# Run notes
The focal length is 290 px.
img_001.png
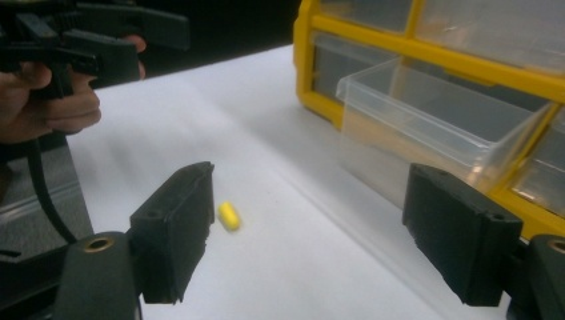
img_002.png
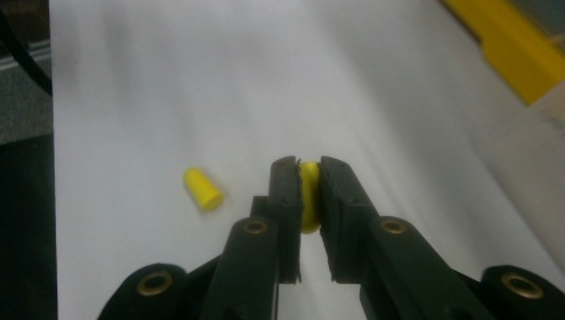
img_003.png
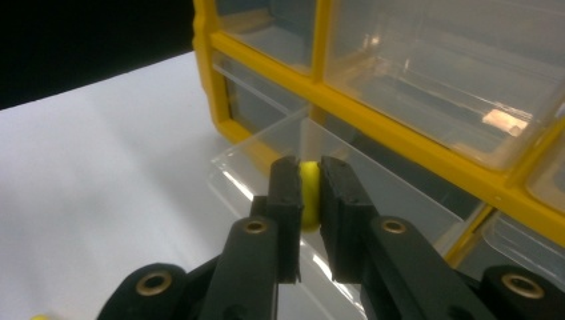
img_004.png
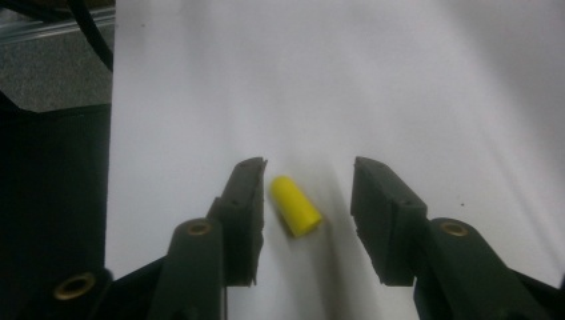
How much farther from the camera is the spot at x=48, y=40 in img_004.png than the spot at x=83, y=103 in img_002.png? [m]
0.846 meters.
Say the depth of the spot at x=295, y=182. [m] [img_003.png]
0.084 meters.
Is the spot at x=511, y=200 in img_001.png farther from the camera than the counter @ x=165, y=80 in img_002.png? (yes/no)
Yes.
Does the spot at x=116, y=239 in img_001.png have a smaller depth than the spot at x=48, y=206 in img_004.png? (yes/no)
Yes.
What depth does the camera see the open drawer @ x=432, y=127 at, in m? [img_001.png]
0.177 meters.
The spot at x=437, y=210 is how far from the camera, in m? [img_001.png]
0.082 meters.
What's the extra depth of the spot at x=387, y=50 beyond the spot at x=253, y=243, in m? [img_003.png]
0.086 meters.
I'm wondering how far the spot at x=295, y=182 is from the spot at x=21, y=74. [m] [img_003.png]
0.462 meters.
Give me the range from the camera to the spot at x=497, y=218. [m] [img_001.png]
0.067 meters.
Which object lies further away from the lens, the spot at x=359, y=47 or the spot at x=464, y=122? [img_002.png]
The spot at x=359, y=47.
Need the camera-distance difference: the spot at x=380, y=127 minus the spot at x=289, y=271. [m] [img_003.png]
0.088 meters.
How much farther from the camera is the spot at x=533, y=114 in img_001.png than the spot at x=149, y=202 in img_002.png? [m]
0.032 meters.
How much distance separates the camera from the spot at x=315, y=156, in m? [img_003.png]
0.203 meters.
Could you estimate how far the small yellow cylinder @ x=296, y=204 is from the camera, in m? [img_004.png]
0.114 meters.
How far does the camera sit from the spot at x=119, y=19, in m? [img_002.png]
0.212 meters.
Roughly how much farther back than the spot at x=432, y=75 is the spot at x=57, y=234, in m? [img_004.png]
0.038 meters.
